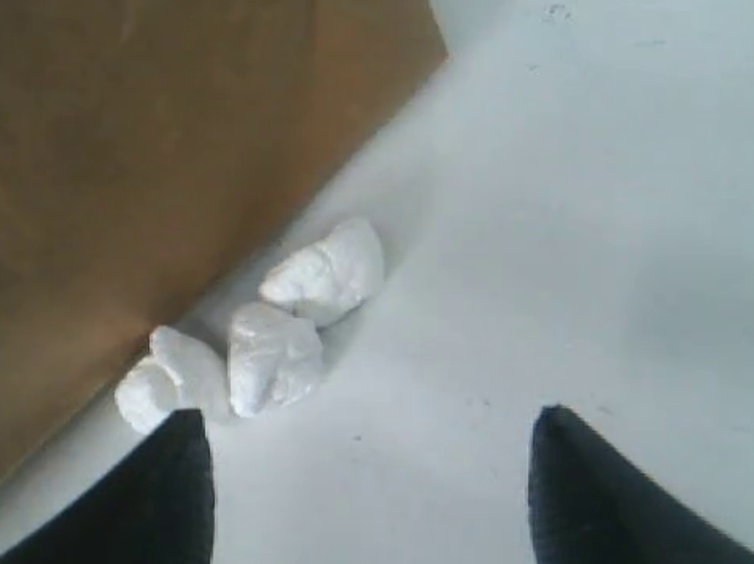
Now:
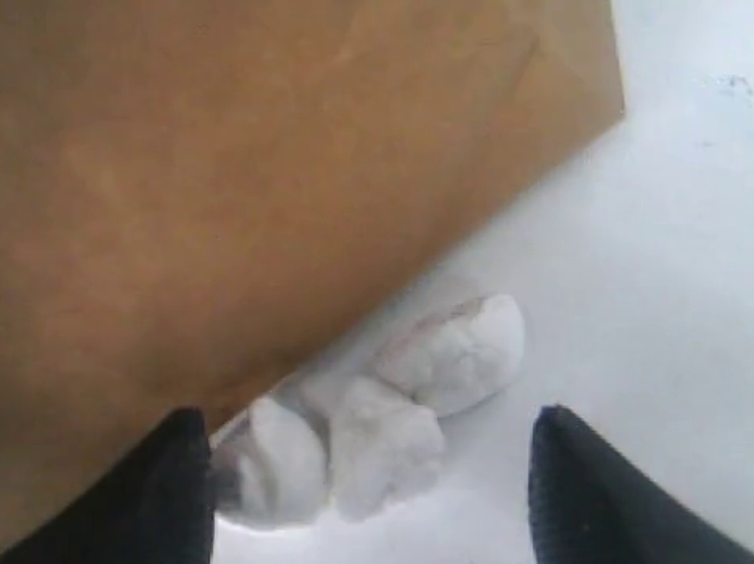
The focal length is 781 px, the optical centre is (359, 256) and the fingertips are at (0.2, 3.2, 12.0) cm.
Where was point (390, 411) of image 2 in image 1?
[275, 327]
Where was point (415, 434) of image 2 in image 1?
[299, 344]
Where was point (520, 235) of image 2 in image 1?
[377, 170]
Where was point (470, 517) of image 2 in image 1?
[350, 402]
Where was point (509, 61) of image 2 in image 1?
[294, 16]
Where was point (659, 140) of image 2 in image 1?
[489, 70]
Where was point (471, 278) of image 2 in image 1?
[338, 211]
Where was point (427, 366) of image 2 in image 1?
[303, 287]
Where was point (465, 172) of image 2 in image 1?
[293, 119]
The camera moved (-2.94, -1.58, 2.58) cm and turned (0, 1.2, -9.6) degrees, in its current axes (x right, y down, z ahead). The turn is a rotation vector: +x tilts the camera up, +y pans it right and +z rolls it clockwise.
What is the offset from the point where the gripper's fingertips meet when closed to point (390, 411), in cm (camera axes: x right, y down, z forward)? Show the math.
Match in image 1: (275, 327)
Lens distortion: small
Without the rotation = (275, 327) rotated by (0, -1.2, 9.6) degrees = (248, 311)
Shift in x = 248 - 390 = -142 px
Pixels from centre = 248 - 359 = -111 px
Depth = (focal length * move right - pixels from centre * move ahead) / shift = (781 * (-2.94) - (-111) * 2.58) / (-142) = (-2296.14 - (-286.38)) / (-142) = -2009.76 / (-142) = 14.2 cm
Right of the camera = (x - centre x) * depth / focal length = (390 - 359) * 14.2 / 781 = 0.6 cm
Down from the camera = (y - centre y) * depth / focal length = (411 - 256) * 14.2 / 781 = 2.8 cm
Offset = (right, down, depth) - fingertips = (0.6, 2.8, 14.2) - (0.2, 3.2, 12.0) = (0.4, -0.4, 2.2) cm
Between the fingers? no
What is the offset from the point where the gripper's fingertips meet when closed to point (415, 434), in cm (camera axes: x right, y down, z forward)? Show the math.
Match in image 1: (299, 344)
Lens distortion: small
Without the rotation = (299, 344) rotated by (0, -1.2, 9.6) degrees = (269, 332)
Shift in x = 269 - 415 = -146 px
Pixels from centre = 269 - 359 = -90 px
Depth = (focal length * move right - pixels from centre * move ahead) / shift = (781 * (-2.94) - (-90) * 2.58) / (-146) = (-2296.14 - (-232.2)) / (-146) = -2063.94 / (-146) = 14.1 cm
Right of the camera = (x - centre x) * depth / focal length = (415 - 359) * 14.1 / 781 = 1.0 cm
Down from the camera = (y - centre y) * depth / focal length = (434 - 256) * 14.1 / 781 = 3.2 cm
Offset = (right, down, depth) - fingertips = (1.0, 3.2, 14.1) - (0.2, 3.2, 12.0) = (0.8, 0.0, 2.1) cm
Between the fingers? no
